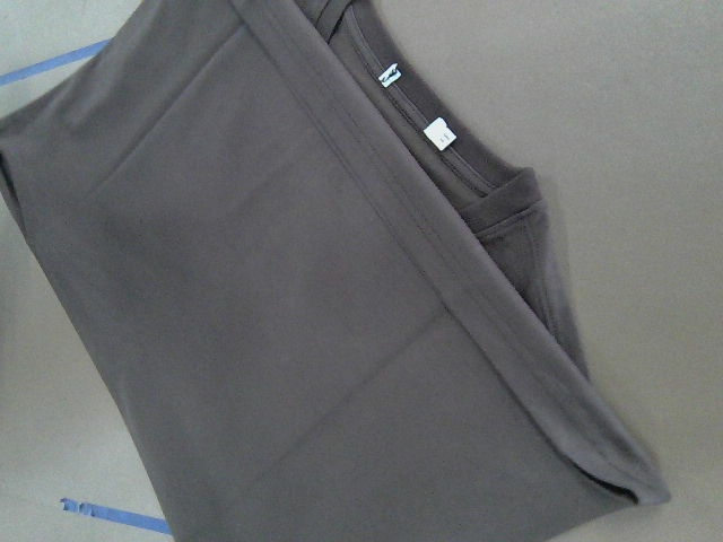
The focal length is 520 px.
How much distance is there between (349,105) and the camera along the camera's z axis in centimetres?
33.5

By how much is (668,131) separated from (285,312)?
24.9 centimetres

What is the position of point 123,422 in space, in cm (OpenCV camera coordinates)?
(-19.0, 12.2, 41.6)

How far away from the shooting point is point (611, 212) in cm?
27.6

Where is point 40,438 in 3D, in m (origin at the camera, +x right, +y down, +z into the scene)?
(-0.282, 0.148, 0.455)

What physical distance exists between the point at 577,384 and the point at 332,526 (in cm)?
17.8

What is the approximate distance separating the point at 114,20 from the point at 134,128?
10.6 cm

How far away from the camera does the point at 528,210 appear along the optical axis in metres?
0.29

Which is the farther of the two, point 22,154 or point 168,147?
point 22,154

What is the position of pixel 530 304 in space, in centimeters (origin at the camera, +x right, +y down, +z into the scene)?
(9.3, 1.9, 29.0)

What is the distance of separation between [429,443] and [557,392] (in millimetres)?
80

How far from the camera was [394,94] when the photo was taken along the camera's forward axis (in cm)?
32.9

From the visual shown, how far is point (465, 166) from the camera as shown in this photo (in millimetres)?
309

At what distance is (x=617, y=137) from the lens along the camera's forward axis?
10.87 inches

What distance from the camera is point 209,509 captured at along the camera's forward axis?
0.38 metres

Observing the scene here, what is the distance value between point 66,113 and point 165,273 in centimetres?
18.2

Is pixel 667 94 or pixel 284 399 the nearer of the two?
pixel 667 94

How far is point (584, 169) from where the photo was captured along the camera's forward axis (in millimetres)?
282

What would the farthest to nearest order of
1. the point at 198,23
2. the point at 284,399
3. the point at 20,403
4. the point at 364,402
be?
the point at 20,403 → the point at 198,23 → the point at 284,399 → the point at 364,402

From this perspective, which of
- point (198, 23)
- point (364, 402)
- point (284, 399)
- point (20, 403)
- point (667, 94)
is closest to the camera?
point (667, 94)

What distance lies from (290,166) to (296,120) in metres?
0.03

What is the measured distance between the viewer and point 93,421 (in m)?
0.43

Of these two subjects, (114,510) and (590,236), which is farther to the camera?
(114,510)
